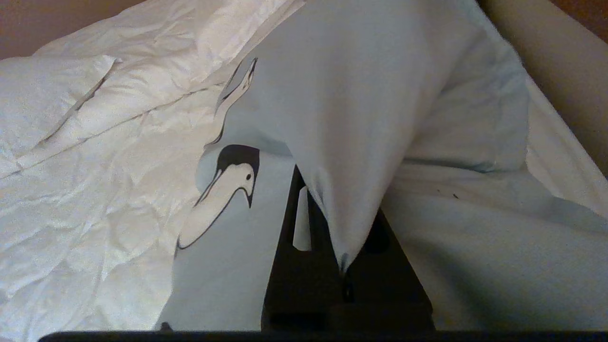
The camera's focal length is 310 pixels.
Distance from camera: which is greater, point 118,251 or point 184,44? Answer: point 184,44
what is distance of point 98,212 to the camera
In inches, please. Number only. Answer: 33.9
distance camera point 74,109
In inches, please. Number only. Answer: 40.9
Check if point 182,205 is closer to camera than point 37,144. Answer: yes
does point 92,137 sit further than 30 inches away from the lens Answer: yes
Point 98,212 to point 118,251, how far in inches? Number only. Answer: 7.5
